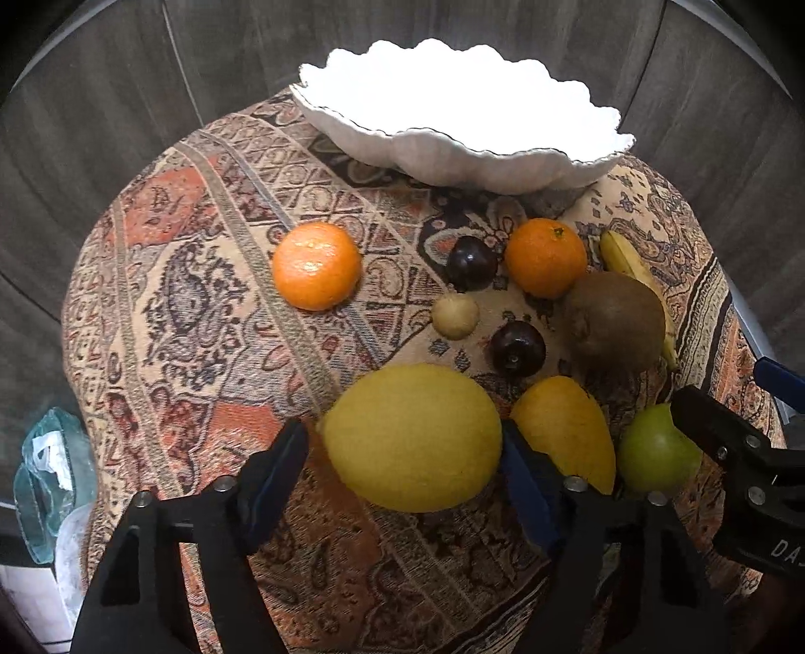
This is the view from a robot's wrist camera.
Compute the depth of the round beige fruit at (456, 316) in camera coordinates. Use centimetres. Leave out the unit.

14.1

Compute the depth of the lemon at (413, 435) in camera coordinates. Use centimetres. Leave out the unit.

8.7

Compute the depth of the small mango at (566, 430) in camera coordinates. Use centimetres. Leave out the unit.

10.0

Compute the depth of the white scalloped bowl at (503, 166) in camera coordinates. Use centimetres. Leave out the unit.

13.7

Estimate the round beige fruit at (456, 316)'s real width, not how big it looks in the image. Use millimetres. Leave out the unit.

23

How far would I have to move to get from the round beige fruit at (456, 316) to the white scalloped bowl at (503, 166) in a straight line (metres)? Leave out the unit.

0.085

